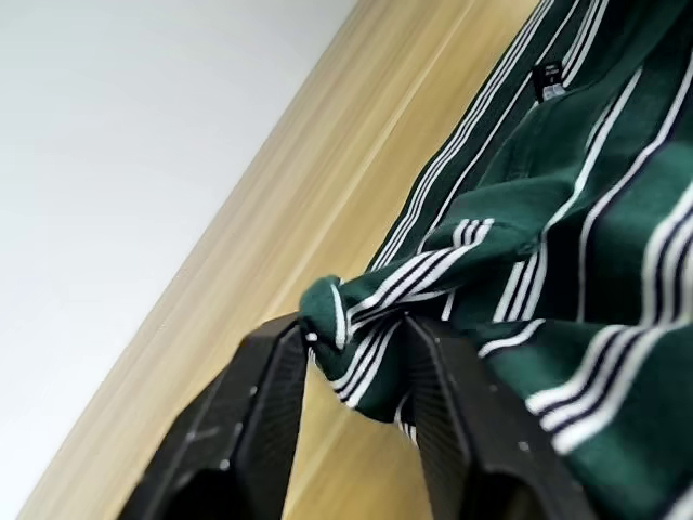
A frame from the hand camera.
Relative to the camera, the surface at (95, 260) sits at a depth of 42.3 centimeters.
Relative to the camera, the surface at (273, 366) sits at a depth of 6.5 centimeters.
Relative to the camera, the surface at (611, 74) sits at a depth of 10.9 centimeters.
